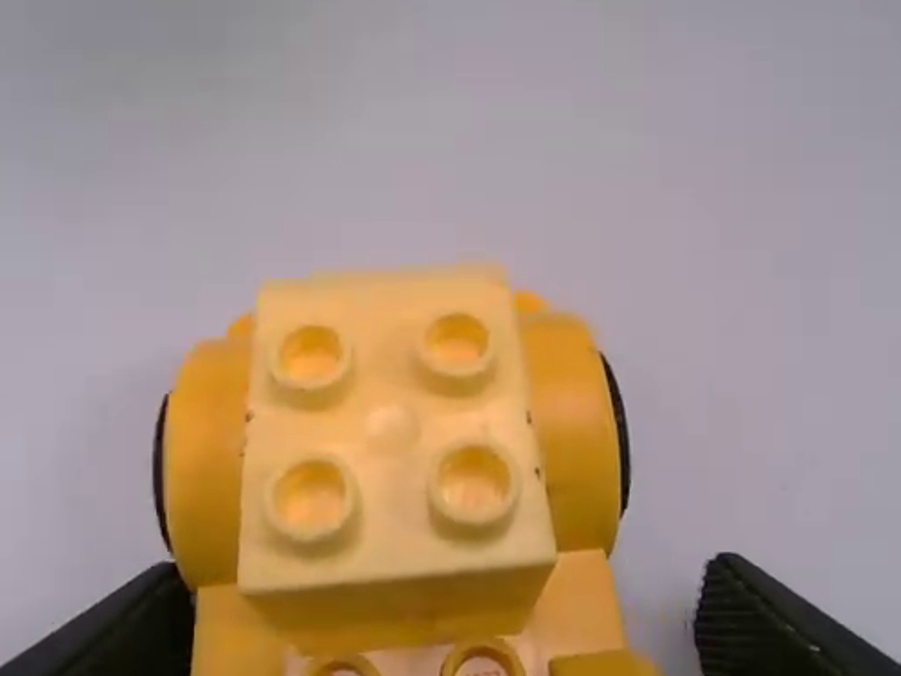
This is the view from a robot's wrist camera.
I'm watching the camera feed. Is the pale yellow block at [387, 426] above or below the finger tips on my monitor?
The pale yellow block at [387, 426] appears above the finger tips in the picture.
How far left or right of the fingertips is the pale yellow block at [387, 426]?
6 mm to the left, more or less.
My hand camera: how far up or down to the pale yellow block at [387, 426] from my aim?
33 mm up relative to the gripper axis.
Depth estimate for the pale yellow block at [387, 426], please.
I'd estimate 73 mm.
